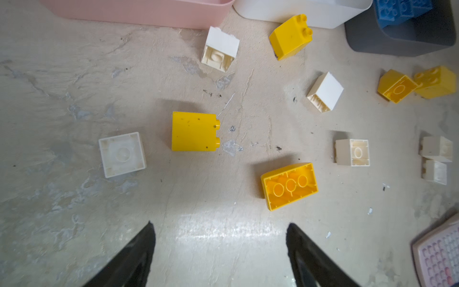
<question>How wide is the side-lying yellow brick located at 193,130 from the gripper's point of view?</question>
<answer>About 0.038m</answer>
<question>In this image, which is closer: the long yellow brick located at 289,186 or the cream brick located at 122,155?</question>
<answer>The cream brick</answer>
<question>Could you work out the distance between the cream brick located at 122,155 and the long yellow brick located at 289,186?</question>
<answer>About 0.169m</answer>
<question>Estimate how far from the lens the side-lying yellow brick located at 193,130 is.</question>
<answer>About 0.140m</answer>
